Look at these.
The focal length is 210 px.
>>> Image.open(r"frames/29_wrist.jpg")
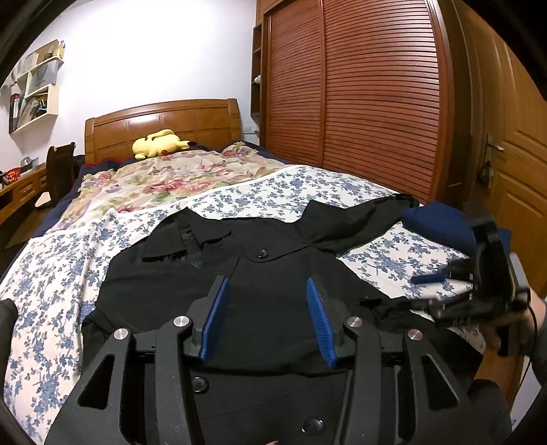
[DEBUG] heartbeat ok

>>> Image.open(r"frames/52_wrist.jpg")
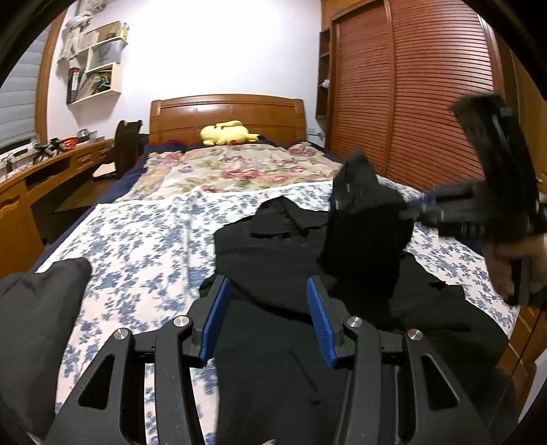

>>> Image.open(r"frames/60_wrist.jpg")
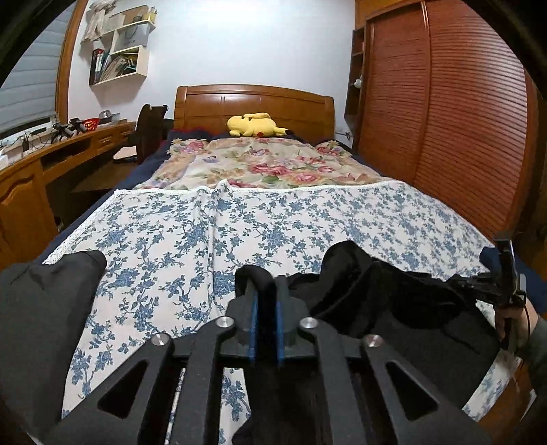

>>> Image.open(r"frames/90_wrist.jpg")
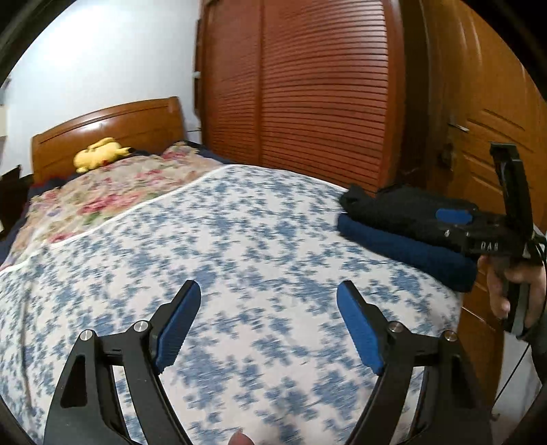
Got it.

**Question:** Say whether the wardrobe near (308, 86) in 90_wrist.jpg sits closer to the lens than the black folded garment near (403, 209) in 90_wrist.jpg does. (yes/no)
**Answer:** No.

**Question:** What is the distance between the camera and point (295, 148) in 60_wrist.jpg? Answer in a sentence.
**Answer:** As far as I can tell, point (295, 148) in 60_wrist.jpg is 137.3 cm from the camera.

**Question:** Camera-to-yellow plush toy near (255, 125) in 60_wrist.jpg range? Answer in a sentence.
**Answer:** The distance from the camera to the yellow plush toy near (255, 125) in 60_wrist.jpg is 145.3 cm.

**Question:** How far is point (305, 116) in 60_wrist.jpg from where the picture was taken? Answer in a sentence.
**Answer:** The distance between the camera and point (305, 116) in 60_wrist.jpg comes out to 164.7 cm.

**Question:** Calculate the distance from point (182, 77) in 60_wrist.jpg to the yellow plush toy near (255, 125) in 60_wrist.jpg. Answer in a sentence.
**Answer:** Going straight from point (182, 77) in 60_wrist.jpg to the yellow plush toy near (255, 125) in 60_wrist.jpg covers 82.8 cm.

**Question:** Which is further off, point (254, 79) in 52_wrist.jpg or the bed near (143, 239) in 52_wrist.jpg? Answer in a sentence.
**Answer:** Checking point (254, 79) in 52_wrist.jpg against the bed near (143, 239) in 52_wrist.jpg, the farther from the camera turns out to be point (254, 79) in 52_wrist.jpg.

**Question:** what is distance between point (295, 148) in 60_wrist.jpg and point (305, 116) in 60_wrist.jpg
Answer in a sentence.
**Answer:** The estimated distance from point (305, 116) in 60_wrist.jpg to point (295, 148) in 60_wrist.jpg is 54.5 cm.

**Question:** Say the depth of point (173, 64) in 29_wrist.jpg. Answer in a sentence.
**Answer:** The estimated depth of point (173, 64) in 29_wrist.jpg from the camera is 126.7 cm.

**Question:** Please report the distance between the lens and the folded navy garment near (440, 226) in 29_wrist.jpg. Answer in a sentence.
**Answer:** The estimated depth of the folded navy garment near (440, 226) in 29_wrist.jpg from the camera is 39.4 cm.

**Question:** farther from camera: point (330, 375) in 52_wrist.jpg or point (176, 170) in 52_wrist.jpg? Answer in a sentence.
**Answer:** Of point (330, 375) in 52_wrist.jpg and point (176, 170) in 52_wrist.jpg, the one sitting further away is point (176, 170) in 52_wrist.jpg.

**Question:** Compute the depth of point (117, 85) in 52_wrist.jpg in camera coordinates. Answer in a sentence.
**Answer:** Point (117, 85) in 52_wrist.jpg has a depth from the camera of 112.4 cm.

